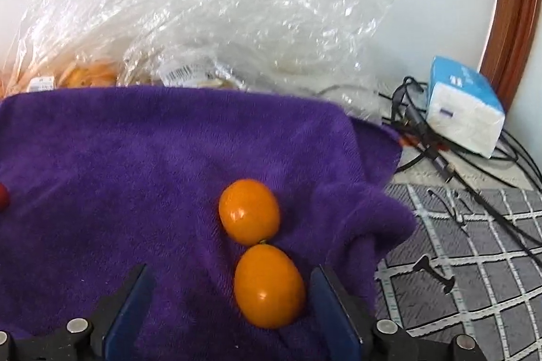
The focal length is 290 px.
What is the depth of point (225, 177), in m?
0.186
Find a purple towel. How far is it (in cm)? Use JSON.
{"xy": [114, 180], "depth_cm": 19.0}
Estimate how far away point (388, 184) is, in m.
0.188
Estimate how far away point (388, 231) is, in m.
0.120
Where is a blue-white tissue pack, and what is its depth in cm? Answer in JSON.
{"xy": [465, 111], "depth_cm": 21.0}
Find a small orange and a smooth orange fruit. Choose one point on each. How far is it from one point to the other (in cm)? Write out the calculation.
Small orange: pixel (269, 288), depth ≈ 11.4 cm
Smooth orange fruit: pixel (248, 207), depth ≈ 14.4 cm
Difference in the image plane ≈ 3.3 cm
Depth difference = 14.4 - 11.4 = 3.0 cm
Straight-line distance = sqrt(difference in the image plane^2 + depth difference^2) = sqrt(3.3^2 + 3.0^2) = 4.5 cm
